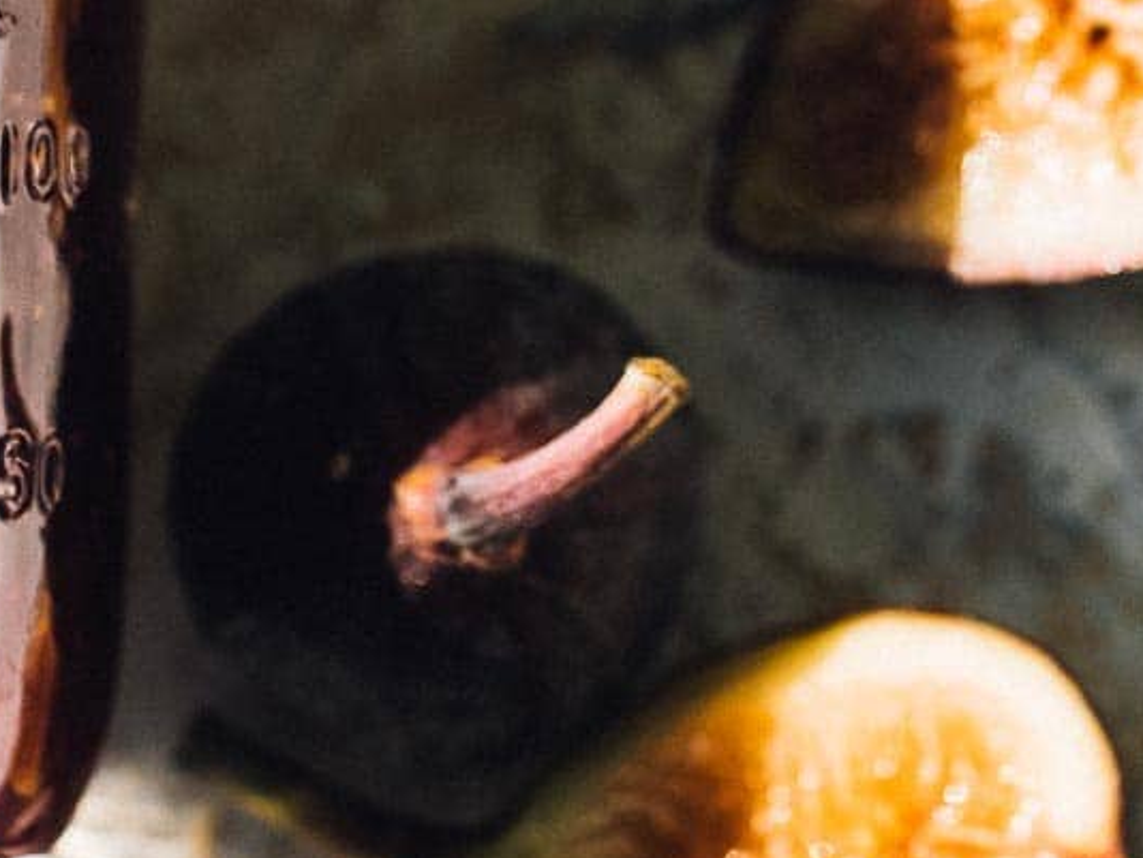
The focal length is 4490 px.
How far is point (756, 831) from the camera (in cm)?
31.3
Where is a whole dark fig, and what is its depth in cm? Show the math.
Position in the image: (433, 527)
Edges: (354, 801), (510, 253)
Size in pixels = sqrt((510 - 354)^2 + (801 - 253)^2) = 570 px
Physical size ≈ 3.8 cm
Depth = focal length * physical size / size in pixels = 4490 * 3.8 / 570 = 29.9 cm
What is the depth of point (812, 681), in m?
0.313
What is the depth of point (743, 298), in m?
0.326
